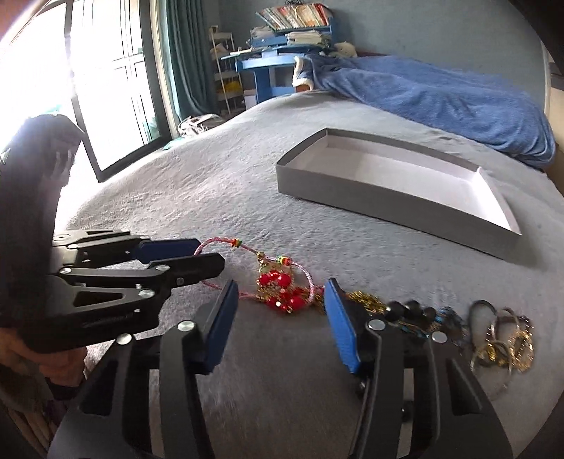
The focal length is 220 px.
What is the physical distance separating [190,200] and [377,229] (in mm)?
226

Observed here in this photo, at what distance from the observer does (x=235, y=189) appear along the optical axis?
0.904 ft

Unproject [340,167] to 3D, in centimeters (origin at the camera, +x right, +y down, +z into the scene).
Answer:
(9.1, -9.4, 30.1)

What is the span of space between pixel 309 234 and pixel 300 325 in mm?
90

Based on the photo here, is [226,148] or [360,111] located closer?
[226,148]

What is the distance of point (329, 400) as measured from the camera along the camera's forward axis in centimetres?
9.1

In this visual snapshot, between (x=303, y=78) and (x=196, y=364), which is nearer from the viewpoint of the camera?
(x=196, y=364)

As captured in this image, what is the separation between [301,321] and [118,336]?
10.9cm

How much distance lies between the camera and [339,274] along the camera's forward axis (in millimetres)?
162

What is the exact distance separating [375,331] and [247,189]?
0.236 metres

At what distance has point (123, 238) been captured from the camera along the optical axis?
0.135 meters

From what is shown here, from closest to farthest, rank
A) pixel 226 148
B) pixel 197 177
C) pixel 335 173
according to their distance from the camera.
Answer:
pixel 335 173 < pixel 197 177 < pixel 226 148

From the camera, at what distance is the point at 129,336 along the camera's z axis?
63 millimetres

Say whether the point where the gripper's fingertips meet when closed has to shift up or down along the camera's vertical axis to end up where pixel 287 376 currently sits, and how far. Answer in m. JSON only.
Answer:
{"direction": "down", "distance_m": 0.047}

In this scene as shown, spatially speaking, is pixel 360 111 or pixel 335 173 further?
pixel 360 111

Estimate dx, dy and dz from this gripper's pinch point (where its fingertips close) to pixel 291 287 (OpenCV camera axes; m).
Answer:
(0.007, 0.001, 0.015)

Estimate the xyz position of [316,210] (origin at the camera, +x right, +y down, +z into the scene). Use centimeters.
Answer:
(3.9, -2.2, 22.6)

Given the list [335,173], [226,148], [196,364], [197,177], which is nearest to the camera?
[196,364]

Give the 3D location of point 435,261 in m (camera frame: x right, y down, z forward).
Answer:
(0.142, 0.027, 0.158)

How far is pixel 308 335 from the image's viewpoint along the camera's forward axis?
0.126m

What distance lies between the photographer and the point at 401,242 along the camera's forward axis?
0.180m

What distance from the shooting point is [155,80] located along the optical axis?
1.410 m

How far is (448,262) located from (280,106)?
69.1cm

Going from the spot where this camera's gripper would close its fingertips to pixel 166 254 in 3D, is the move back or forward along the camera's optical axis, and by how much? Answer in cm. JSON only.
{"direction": "forward", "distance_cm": 2.5}

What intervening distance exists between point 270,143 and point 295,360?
1.268 ft

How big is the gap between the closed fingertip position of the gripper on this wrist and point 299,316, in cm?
2.5

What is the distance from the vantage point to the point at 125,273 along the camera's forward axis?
9.1 cm
